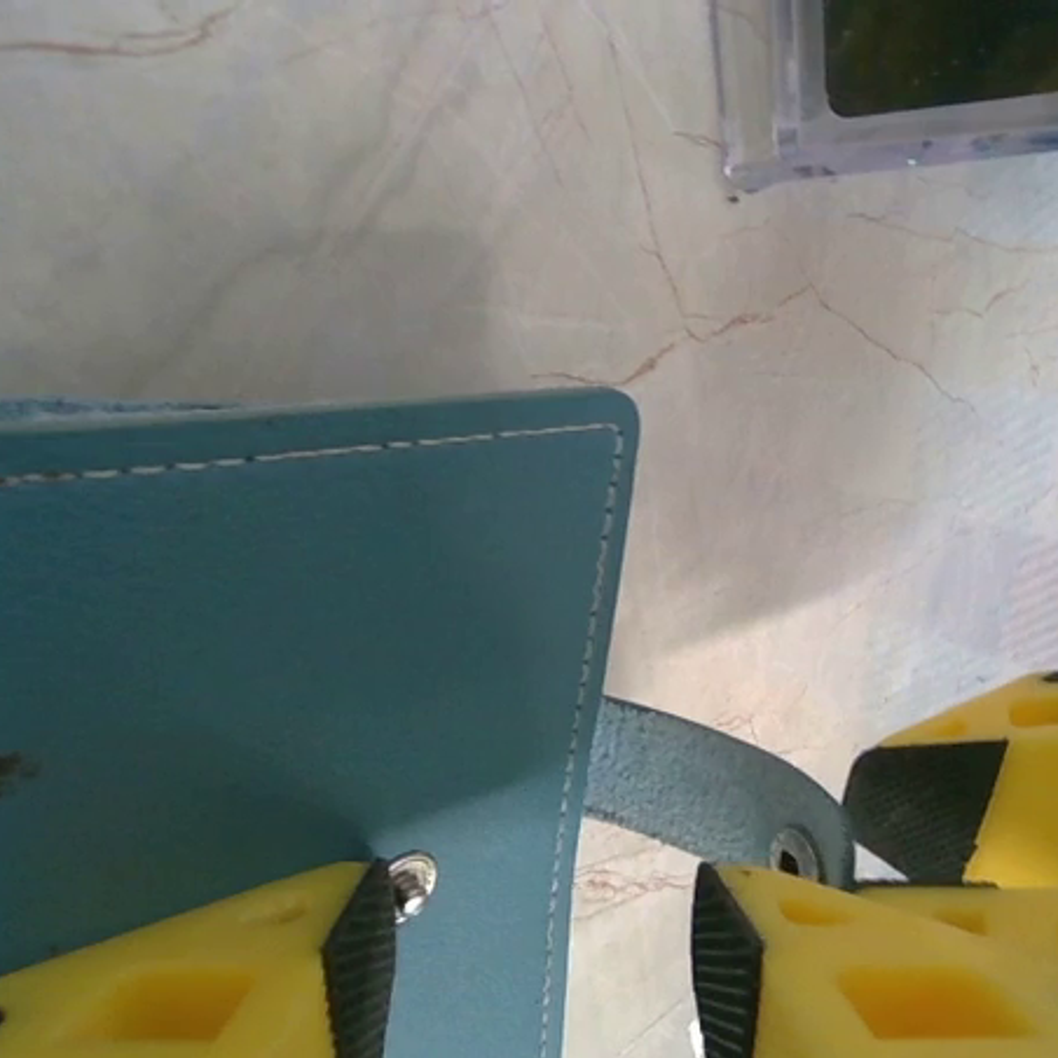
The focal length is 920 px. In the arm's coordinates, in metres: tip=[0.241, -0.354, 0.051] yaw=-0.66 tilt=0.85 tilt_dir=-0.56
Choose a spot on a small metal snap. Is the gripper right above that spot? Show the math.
Small metal snap: pixel (413, 881)
Spot straight below the gripper: (450, 853)
Error right in the image ≈ -0.005 m
Error up in the image ≈ 0.000 m
Image right, in the arm's axes = (cos(yaw), sin(yaw)) = (cos(-0.66), sin(-0.66)) = (0.790, -0.613)
Image up, in the arm's axes = (-sin(yaw), cos(yaw)) = (0.613, 0.790)
Move = error right × image right + error up × image up = -0.005 × (0.790, -0.613) + 0.000 × (0.613, 0.790) = (-0.004, 0.003) m
Goal = tip + move = (0.241, -0.354) + (-0.004, 0.003) = (0.237, -0.351) m
Length of the move = √((-0.004)² + 0.003²) = 0.005 m
Lined up (within 0.02 m)? 0.005 < 0.02, so yes
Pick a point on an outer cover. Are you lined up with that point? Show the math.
Outer cover: pixel (223, 633)
Spot straight below the gripper: (450, 853)
Error right in the image ≈ -0.022 m
Error up in the image ≈ 0.035 m
Image right, in the arm's axes = (cos(yaw), sin(yaw)) = (cos(-0.66), sin(-0.66)) = (0.790, -0.613)
Image up, in the arm's axes = (-sin(yaw), cos(yaw)) = (0.613, 0.790)
Move = error right × image right + error up × image up = -0.022 × (0.790, -0.613) + 0.035 × (0.613, 0.790) = (0.004, 0.041) m
Goal = tip + move = (0.241, -0.354) + (0.004, 0.041) = (0.245, -0.313) m
Length of the move = √(0.004² + 0.041²) = 0.041 m
Lined up (within 0.02 m)? 0.041 ≥ 0.02, so no
